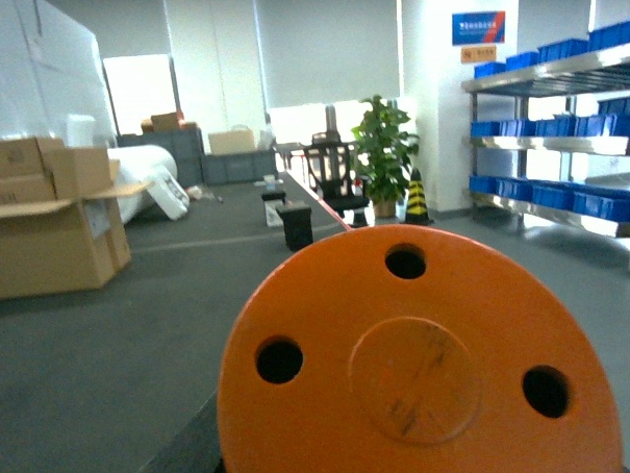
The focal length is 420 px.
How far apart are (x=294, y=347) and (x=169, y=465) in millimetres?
29

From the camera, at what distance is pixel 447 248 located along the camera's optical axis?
7.9 centimetres

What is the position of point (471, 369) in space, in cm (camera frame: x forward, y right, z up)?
(6.9, 2.6, -2.2)

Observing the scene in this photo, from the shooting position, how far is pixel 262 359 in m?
0.08

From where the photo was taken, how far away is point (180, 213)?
1989mm

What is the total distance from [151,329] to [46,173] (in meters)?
0.57

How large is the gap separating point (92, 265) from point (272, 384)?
1217 millimetres

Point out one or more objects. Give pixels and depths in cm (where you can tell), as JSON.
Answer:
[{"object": "orange cap", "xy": [426, 375], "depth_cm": 6.8}, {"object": "shelf", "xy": [547, 82]}]

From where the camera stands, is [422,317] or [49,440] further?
[49,440]

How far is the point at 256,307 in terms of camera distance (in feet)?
0.25

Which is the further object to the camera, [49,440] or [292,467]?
[49,440]

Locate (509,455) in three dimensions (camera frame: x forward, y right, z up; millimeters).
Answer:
(62, 29, -33)

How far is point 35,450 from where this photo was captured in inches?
21.83

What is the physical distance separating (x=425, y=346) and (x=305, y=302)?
0.88 inches

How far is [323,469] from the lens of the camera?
6.4 centimetres

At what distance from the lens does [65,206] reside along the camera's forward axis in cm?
107.5

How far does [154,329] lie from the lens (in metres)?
0.88

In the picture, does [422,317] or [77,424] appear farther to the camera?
[77,424]
